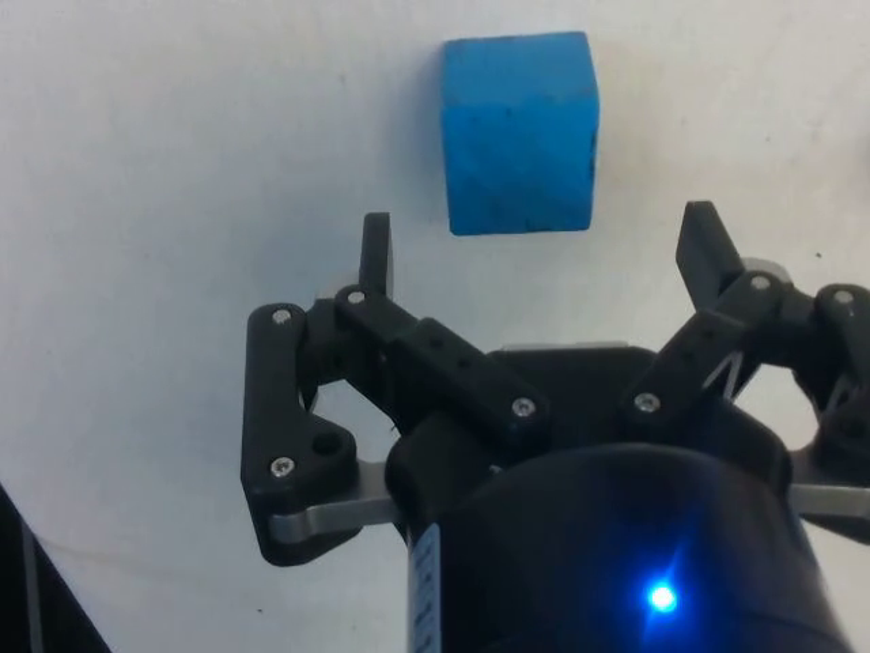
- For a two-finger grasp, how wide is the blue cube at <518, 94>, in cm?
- 4.8 centimeters
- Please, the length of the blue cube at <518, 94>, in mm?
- 68 millimeters
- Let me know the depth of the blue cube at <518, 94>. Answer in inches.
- 10.1 inches
